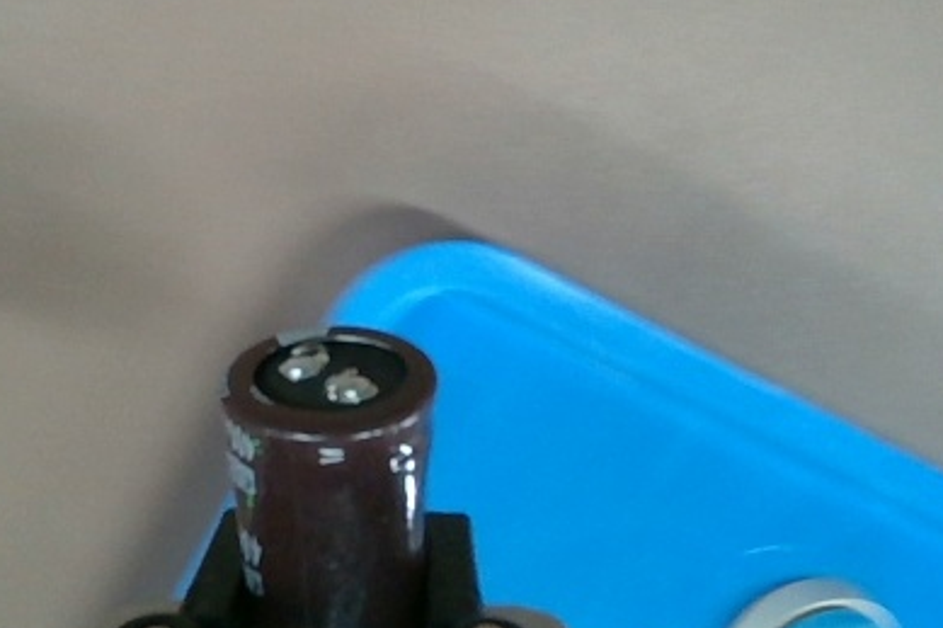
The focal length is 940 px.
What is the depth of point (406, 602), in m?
0.132
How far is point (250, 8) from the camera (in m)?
0.259
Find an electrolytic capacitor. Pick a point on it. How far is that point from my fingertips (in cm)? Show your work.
Where the fingertips would meet: at (343, 598), depth: about 16.4 cm
Electrolytic capacitor: at (328, 408), depth: about 12.4 cm
Ahead = object depth - fingertip depth = 12.4 - 16.4 = -4.0 cm
Right of the fingertips: about 0.1 cm
Down from the fingertips: about -4.0 cm
Straight-line distance = sqrt(ahead^2 + right^2 + down^2) = sqrt((-4.0)^2 + 0.1^2 + (-4.0)^2) = 5.7 cm
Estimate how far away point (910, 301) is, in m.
0.316
